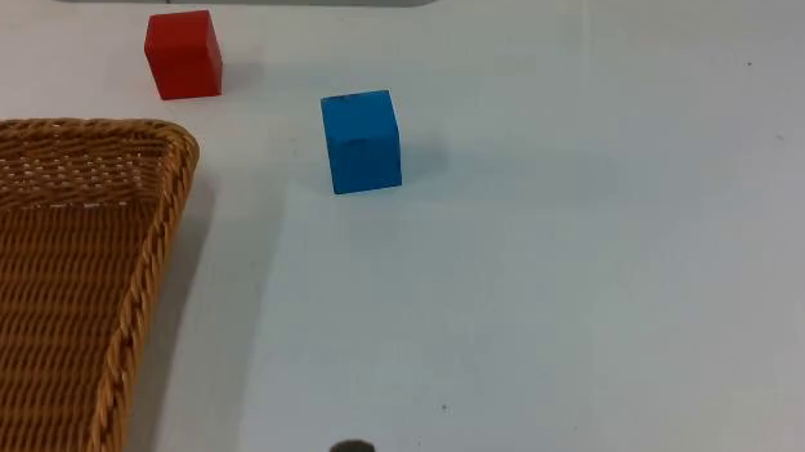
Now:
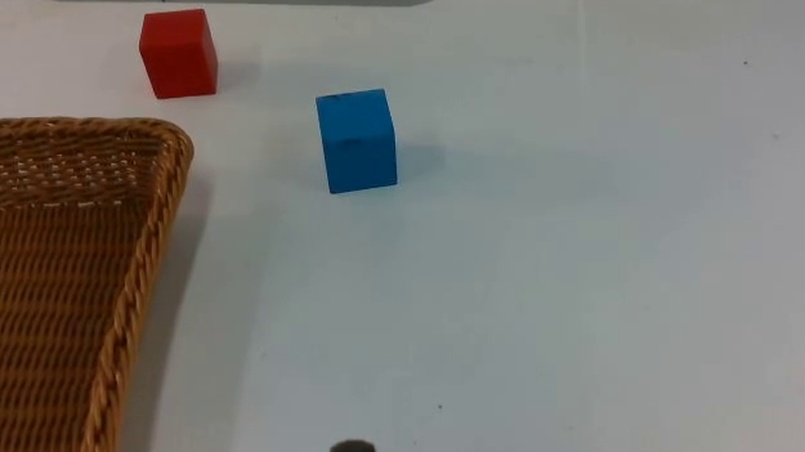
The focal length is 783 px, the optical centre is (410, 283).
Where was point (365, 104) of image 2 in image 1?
[369, 105]
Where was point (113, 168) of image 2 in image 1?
[119, 169]
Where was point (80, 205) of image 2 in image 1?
[86, 206]
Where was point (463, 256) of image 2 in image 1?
[467, 257]
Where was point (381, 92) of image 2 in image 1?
[386, 93]
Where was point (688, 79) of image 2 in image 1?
[692, 79]
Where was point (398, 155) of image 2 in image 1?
[402, 155]
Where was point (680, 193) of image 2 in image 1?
[685, 194]
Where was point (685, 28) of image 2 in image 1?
[690, 29]
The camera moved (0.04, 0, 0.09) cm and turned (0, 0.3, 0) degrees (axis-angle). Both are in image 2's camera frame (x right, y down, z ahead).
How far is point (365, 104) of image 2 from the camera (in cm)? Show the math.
Match in image 1: (369, 105)
Lens distortion: small
With the camera's turn undone = (369, 105) rotated by (0, -0.3, 0) degrees = (365, 105)
Disparity in y = 105 - 104 = 1 px, too small to triangulate
Depth by eye ≈ 54.2 cm
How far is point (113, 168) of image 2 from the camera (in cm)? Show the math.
Match in image 1: (119, 169)
Lens distortion: small
With the camera's turn undone = (119, 169) rotated by (0, -0.3, 0) degrees = (114, 169)
Disparity in x = 114 - 113 = 1 px, too small to triangulate
Depth by eye ≈ 53.1 cm
